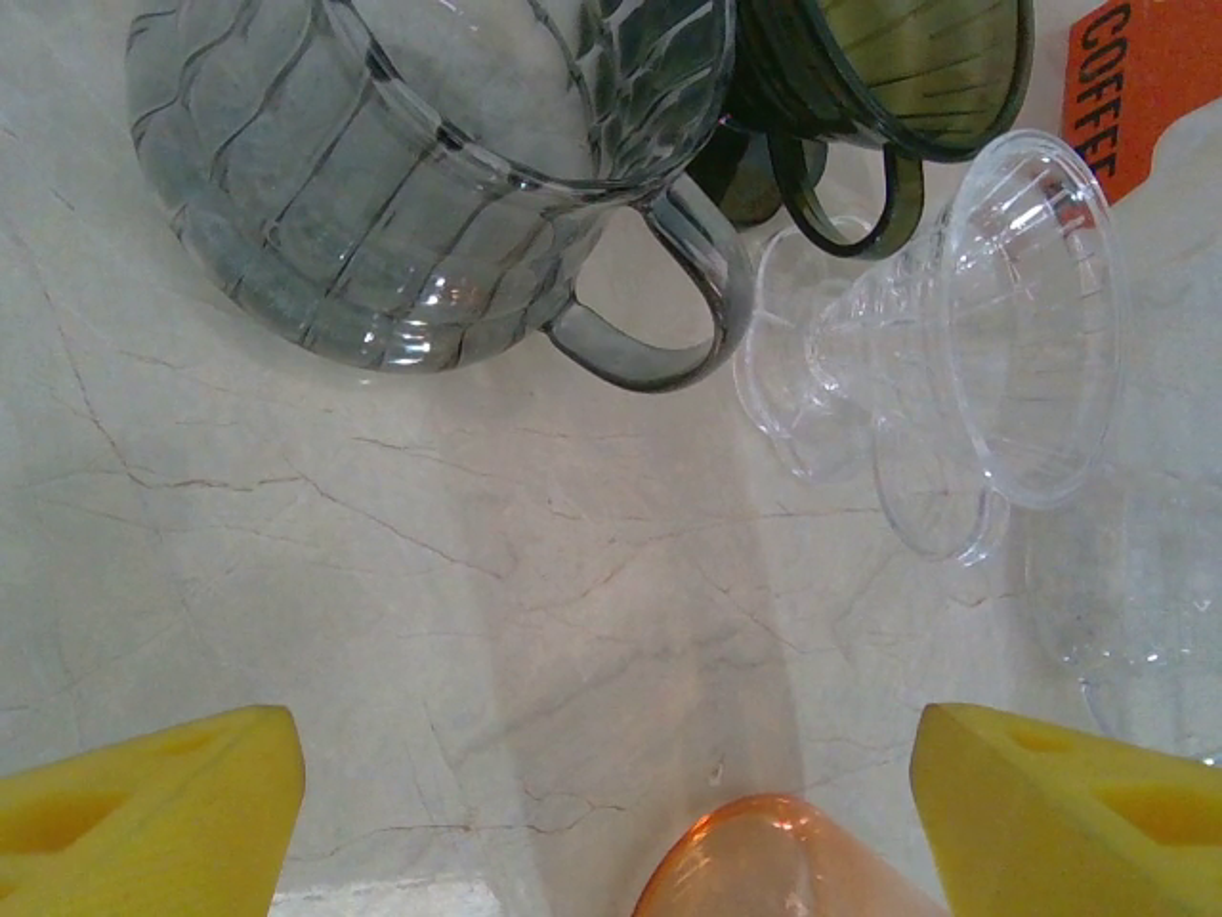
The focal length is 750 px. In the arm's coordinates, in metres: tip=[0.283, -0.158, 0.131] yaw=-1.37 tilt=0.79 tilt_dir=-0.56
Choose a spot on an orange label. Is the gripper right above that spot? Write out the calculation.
Orange label: pixel (1146, 77)
Where the gripper would land: (343, 637)
Gap right in the image ≈ 0.339 m
Gap up in the image ≈ 0.231 m
Image right, in the arm's axes = (cos(yaw), sin(yaw)) = (cos(-1.37), sin(-1.37)) = (0.199, -0.980)
Image up, in the arm's axes = (-sin(yaw), cos(yaw)) = (0.980, 0.199)
Move = gap right × image right + gap up × image up = 0.339 × (0.199, -0.980) + 0.231 × (0.980, 0.199) = (0.294, -0.286) m
Goal = tip + move = (0.283, -0.158) + (0.294, -0.286) = (0.577, -0.444) m
Distance to move = √(0.294² + (-0.286)²) = 0.410 m
Lined up (within 0.02 m)? 0.410 ≥ 0.02, so no
